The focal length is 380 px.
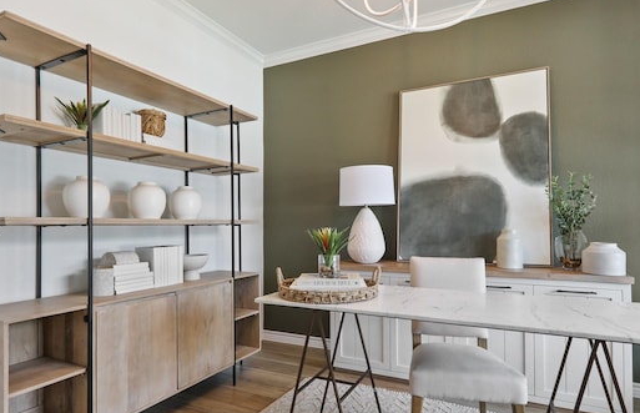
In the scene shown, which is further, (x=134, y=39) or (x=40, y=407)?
(x=134, y=39)

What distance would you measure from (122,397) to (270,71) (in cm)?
305

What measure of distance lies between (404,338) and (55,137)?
2.41 m

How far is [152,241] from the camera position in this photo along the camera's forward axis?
2.66 m

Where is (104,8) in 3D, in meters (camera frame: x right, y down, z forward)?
(-1.32, -1.21, 2.43)

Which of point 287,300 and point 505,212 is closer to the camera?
point 287,300

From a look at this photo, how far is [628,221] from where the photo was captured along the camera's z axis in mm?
2409

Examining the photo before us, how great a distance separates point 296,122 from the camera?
3.69 meters

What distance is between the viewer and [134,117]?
2268 millimetres

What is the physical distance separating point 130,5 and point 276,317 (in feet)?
9.03

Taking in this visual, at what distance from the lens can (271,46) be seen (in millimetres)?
3623

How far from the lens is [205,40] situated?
3.19m

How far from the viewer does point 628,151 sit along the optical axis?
7.99ft

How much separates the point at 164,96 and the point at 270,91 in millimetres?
1478

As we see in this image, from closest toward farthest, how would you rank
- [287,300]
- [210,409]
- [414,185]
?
[287,300] → [210,409] → [414,185]

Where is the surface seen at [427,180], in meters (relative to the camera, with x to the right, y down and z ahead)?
(0.85, -0.20, 2.97)

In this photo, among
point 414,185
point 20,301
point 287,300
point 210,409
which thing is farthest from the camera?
point 414,185

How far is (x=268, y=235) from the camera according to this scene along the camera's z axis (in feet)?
12.3

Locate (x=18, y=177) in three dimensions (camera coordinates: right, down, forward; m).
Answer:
(-1.53, -0.14, 1.98)

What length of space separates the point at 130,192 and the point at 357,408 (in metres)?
1.90

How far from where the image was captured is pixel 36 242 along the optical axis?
6.63ft

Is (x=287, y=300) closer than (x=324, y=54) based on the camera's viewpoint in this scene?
Yes

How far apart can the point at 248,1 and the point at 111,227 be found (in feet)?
6.27
